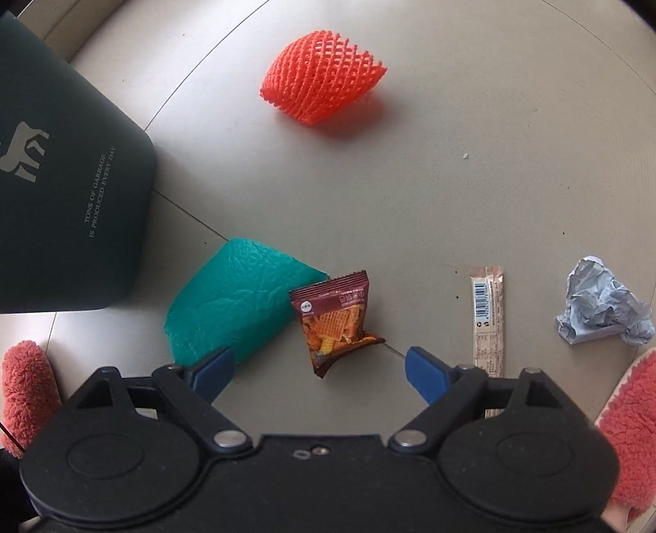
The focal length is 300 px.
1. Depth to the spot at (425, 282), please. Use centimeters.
about 21.5 cm
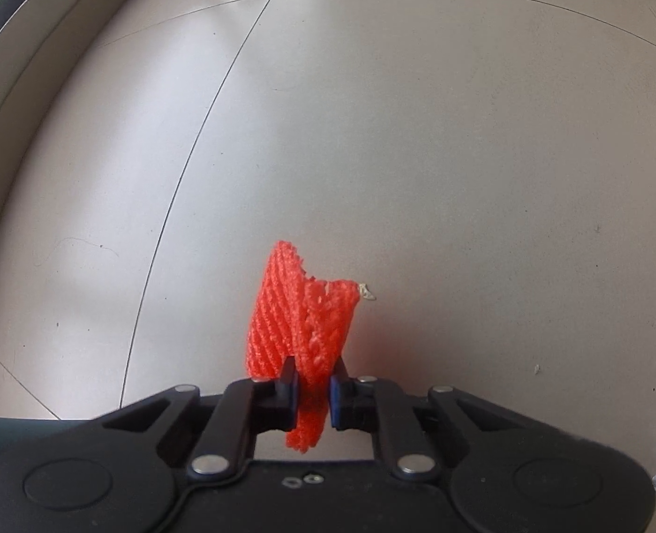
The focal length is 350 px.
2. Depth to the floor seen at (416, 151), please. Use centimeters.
about 25.1 cm
